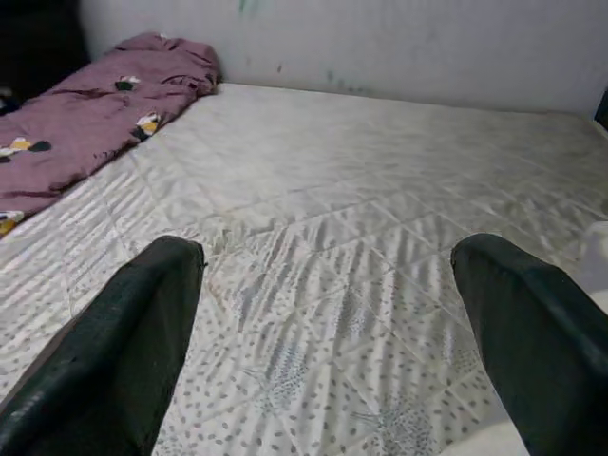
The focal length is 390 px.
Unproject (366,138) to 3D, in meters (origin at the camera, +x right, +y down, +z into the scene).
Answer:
(0.168, -0.231, 1.014)

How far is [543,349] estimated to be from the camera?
0.068 metres

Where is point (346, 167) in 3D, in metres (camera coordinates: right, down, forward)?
(0.101, -0.134, 0.889)

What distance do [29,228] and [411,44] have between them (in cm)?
111.2

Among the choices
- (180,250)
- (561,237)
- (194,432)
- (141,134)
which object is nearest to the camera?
(180,250)

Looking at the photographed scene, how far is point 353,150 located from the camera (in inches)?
37.76

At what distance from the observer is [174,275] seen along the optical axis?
0.079 m

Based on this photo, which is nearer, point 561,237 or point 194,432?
point 194,432

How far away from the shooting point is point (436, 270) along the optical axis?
624 mm

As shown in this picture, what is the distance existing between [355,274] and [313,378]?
0.637 ft

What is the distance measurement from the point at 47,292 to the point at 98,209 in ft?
0.718

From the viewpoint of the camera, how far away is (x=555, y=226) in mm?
719

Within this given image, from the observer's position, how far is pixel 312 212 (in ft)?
2.454

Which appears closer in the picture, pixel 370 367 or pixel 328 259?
pixel 370 367

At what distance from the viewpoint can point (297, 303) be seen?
0.565 meters

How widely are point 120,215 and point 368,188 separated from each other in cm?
50.0

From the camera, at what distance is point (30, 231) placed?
700mm

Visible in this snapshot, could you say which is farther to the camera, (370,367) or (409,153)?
(409,153)

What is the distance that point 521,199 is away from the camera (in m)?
0.794

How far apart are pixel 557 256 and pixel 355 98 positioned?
0.810 meters

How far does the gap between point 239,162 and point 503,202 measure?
0.577 m

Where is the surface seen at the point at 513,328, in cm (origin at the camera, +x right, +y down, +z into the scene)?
(4.2, 2.0, 7.7)

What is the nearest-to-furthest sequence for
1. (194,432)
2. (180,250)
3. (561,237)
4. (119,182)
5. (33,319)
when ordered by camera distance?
(180,250) < (194,432) < (33,319) < (561,237) < (119,182)
